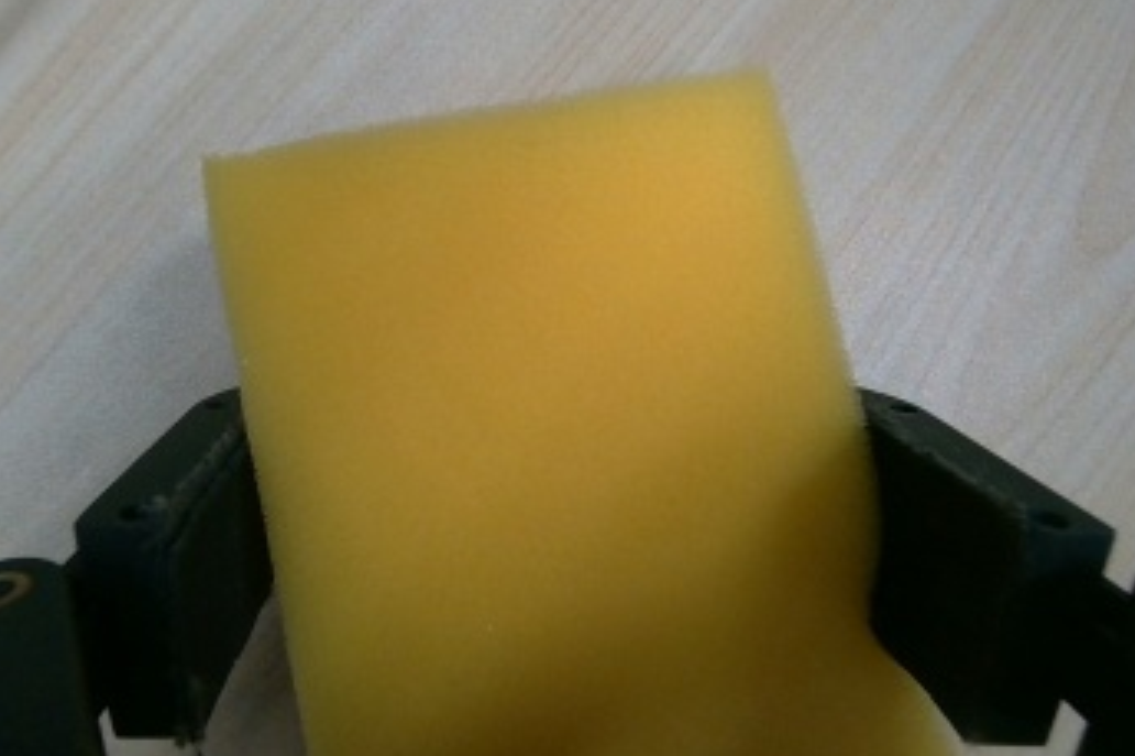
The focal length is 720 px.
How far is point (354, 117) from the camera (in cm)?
11.3
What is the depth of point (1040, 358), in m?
0.119
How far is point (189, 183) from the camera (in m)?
0.109
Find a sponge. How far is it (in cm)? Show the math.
Location: (529, 391)
Endpoints: (267, 521), (858, 414)
Apparent size = sqrt((858 - 267)**2 + (521 - 414)**2) = 601 px
Actual size ~ 6.8 cm
Depth = focal length * actual size / apparent size = 720 * 6.8 / 601 = 8.1 cm
